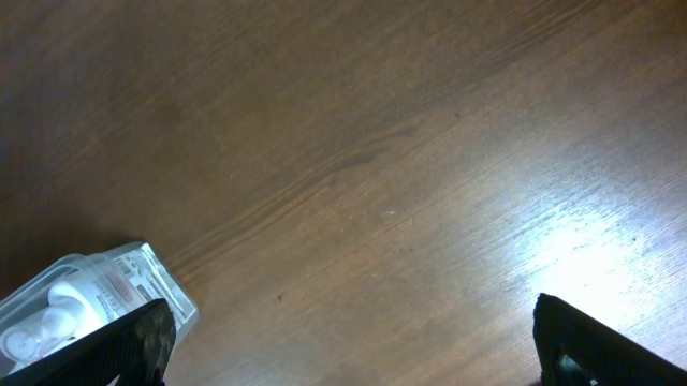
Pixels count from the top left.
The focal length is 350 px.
From the lens, the spot at [85, 90] is about 0.37 metres away.
From the lens, the spot at [224, 136] is about 0.36 metres away.
From the lens, the spot at [66, 251] is about 0.39 metres away.
From the lens, the spot at [311, 68] is about 0.35 metres away.
From the lens, the spot at [287, 312] is about 0.39 metres away.
From the lens, the spot at [516, 120] is about 0.35 metres away.
The distance from the camera to the spot at [629, 316] is 0.37 metres.
